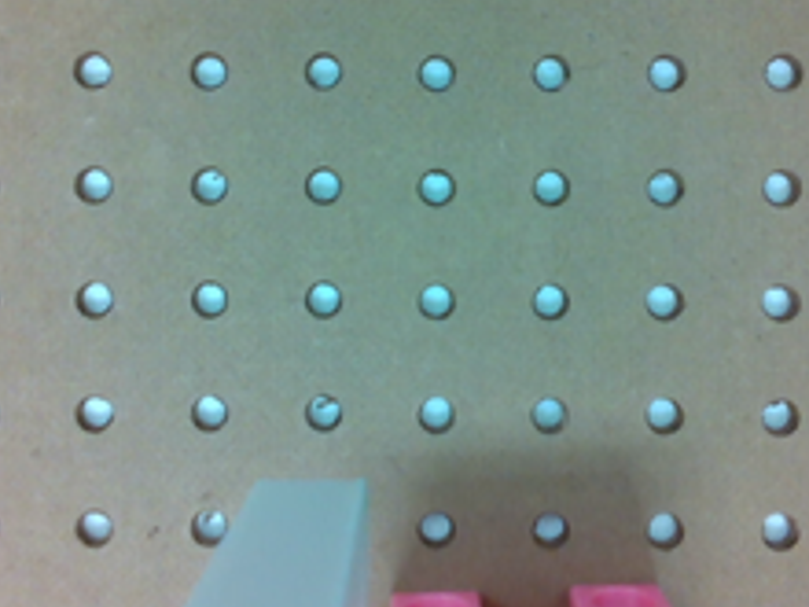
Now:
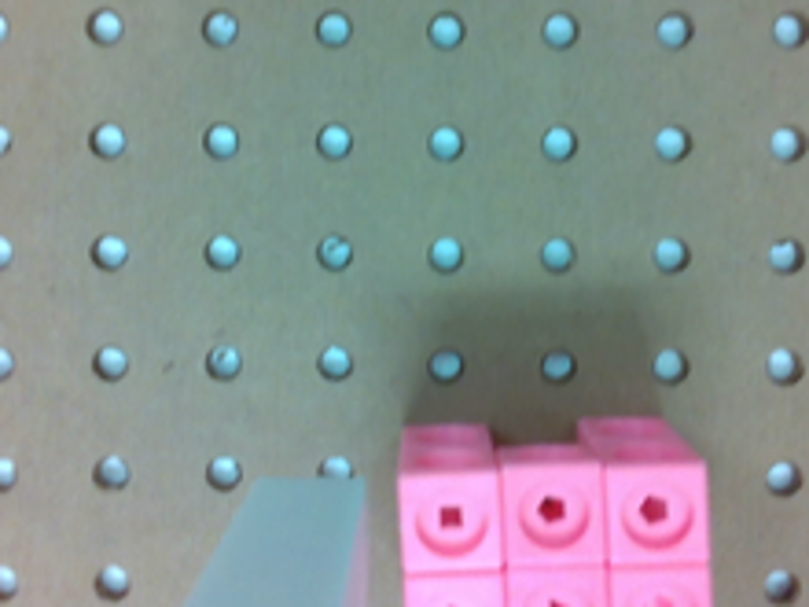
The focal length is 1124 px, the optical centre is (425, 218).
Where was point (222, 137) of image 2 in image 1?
[210, 294]
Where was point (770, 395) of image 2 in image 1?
[765, 560]
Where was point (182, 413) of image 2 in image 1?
[165, 578]
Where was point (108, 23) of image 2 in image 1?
[96, 181]
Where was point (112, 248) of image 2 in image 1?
[96, 407]
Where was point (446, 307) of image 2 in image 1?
[436, 468]
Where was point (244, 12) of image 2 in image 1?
[234, 170]
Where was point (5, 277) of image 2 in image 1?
out of view
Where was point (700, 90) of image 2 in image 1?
[691, 249]
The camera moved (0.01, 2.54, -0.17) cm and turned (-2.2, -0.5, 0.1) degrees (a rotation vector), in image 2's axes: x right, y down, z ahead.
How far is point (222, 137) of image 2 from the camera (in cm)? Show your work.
Same point in image 1: (210, 294)
Lens distortion: small
Corrected for the turn = (210, 294) rotated by (2.2, 0.5, -0.1) degrees = (221, 251)
Shift in y = 251 − 137 = 114 px
Pixels from centre = 251 − 218 = 33 px
Depth = (focal length × move down − pixels from centre × move ahead) / shift = (1124 × 2.54 − 33 × (-0.17)) / 114 = (2854.96 − (-5.61)) / 114 = 2860.57 / 114 = 25.1 cm
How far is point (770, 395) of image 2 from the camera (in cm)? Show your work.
Same point in image 1: (765, 560)
Lens distortion: small
Corrected for the turn = (765, 560) rotated by (2.2, 0.5, -0.1) degrees = (773, 514)
Shift in y = 514 − 395 = 119 px
Pixels from centre = 514 − 218 = 296 px
Depth = (focal length × move down − pixels from centre × move ahead) / shift = (1124 × 2.54 − 296 × (-0.17)) / 119 = (2854.96 − (-50.32)) / 119 = 2905.28 / 119 = 24.4 cm
